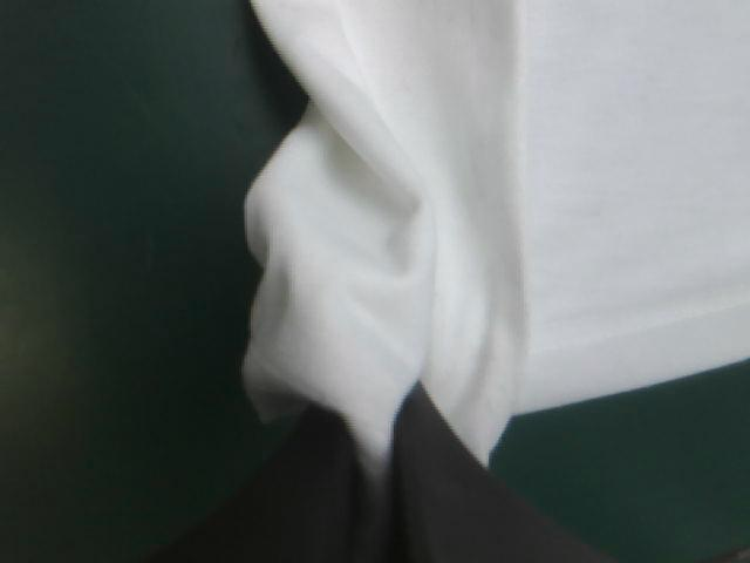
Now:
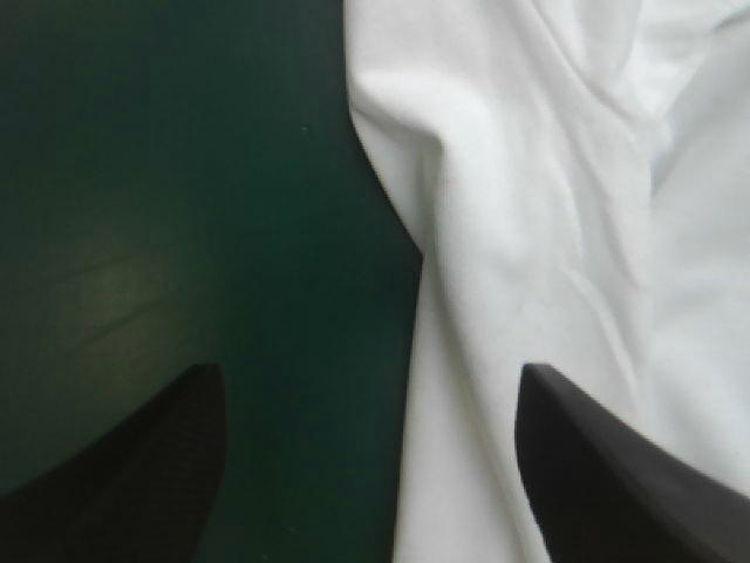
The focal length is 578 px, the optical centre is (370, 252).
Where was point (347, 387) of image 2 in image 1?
out of view
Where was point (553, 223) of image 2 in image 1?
out of view
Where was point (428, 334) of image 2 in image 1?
out of view
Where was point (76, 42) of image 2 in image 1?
out of view
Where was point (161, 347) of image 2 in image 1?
out of view
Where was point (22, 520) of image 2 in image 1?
on the gripper
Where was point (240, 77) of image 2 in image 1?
out of view
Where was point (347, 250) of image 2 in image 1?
out of view
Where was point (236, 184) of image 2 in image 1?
out of view
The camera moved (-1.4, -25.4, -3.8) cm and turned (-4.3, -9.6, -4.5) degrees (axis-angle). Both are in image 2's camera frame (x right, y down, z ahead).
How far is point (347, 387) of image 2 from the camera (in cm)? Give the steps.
In image 1: out of view, so can't triangulate
Estimated depth ≈ 19.1 cm
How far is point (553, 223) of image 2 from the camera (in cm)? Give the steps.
In image 1: out of view, so can't triangulate
Estimated depth ≈ 18.1 cm
